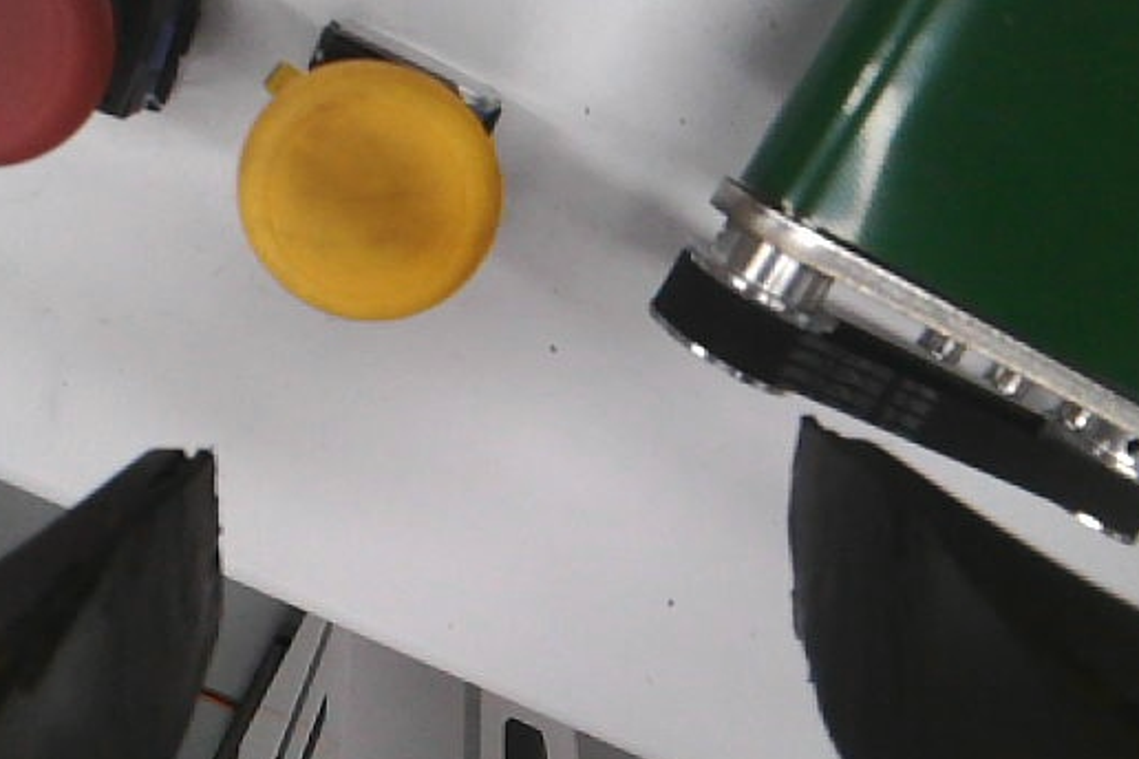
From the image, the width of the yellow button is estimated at 3.8cm.
